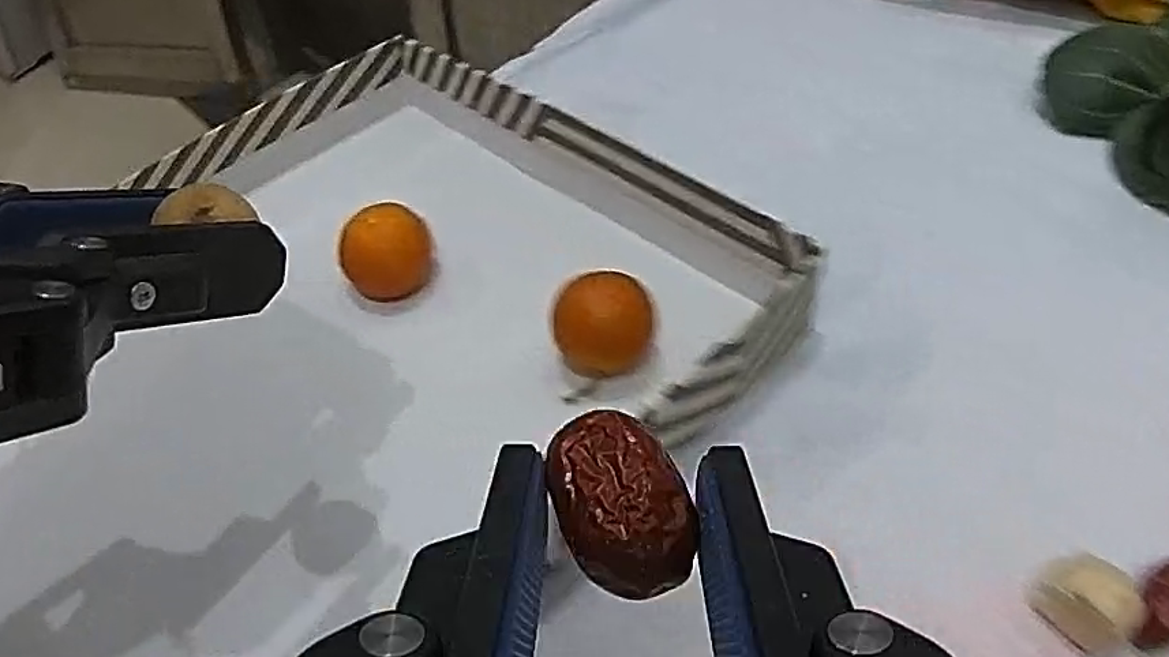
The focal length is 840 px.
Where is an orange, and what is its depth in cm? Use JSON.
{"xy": [381, 244], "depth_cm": 27.9}
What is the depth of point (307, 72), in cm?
202.7
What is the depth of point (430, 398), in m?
0.26
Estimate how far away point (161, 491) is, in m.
0.23
